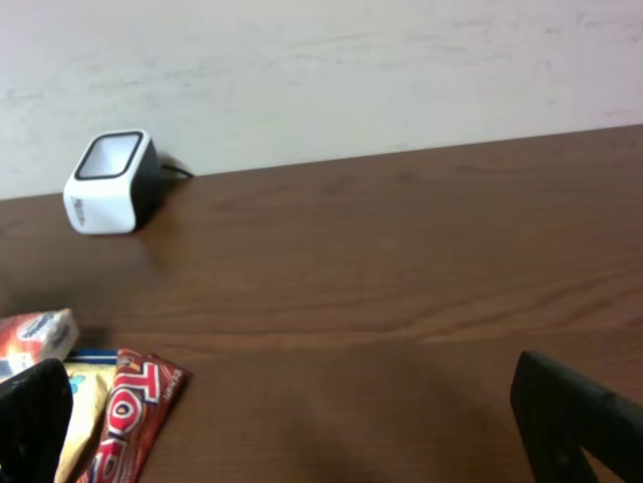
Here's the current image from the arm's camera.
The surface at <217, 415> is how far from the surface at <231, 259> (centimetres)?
17.8 cm
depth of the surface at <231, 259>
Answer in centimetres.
42.6 cm
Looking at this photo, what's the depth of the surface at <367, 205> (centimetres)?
48.6 cm
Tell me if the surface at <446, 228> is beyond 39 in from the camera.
No
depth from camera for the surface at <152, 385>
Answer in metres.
0.273 m
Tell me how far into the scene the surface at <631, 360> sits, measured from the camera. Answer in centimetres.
28.9 cm
